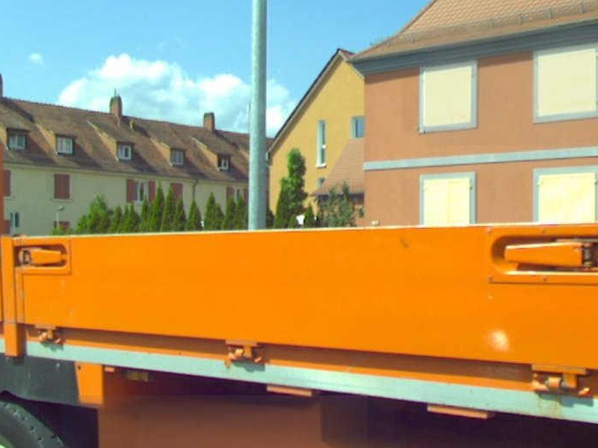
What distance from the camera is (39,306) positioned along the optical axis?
112 inches

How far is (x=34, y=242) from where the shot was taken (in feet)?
9.43

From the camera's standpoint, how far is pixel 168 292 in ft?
8.24

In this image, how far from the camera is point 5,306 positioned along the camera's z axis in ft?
9.77

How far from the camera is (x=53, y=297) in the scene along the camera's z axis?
9.17 feet

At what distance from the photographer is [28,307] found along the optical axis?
2.88 metres
